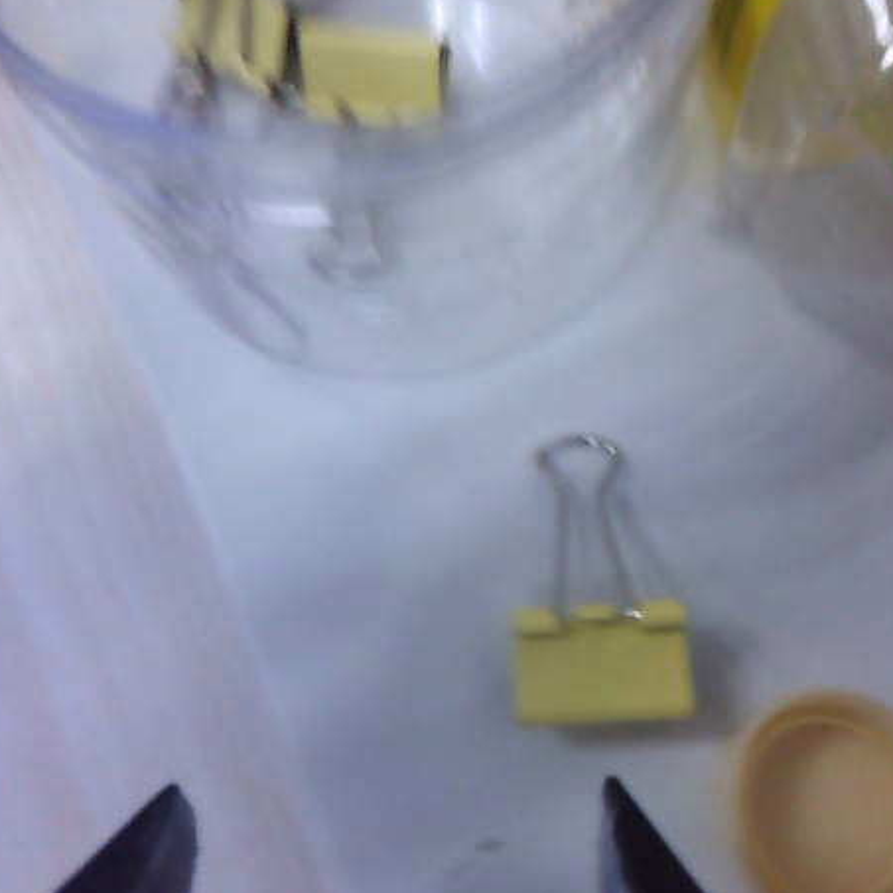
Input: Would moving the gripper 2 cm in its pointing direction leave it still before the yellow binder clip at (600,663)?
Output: Yes.
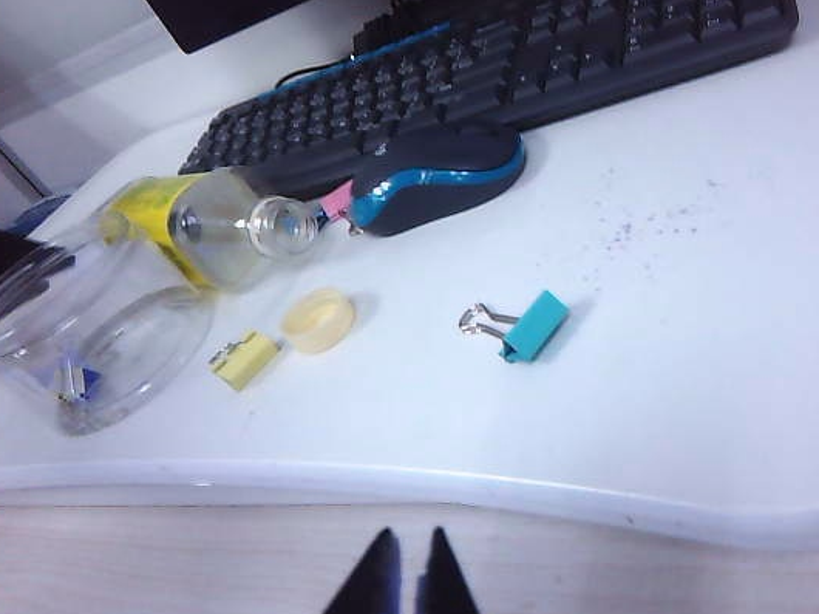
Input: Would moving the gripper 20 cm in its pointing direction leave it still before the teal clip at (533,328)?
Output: No.
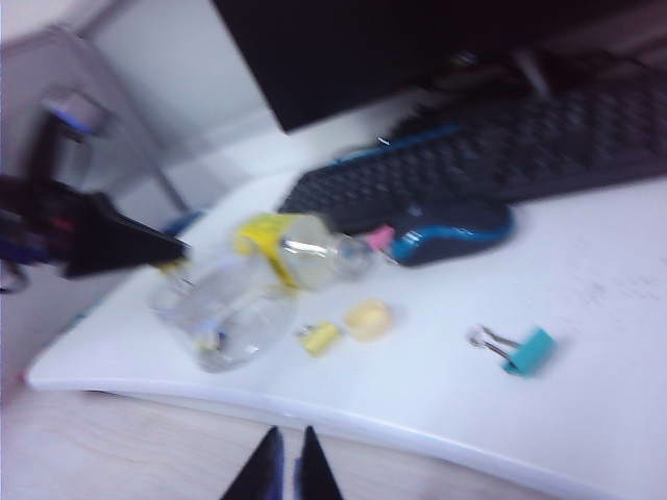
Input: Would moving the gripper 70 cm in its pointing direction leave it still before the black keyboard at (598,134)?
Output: No.
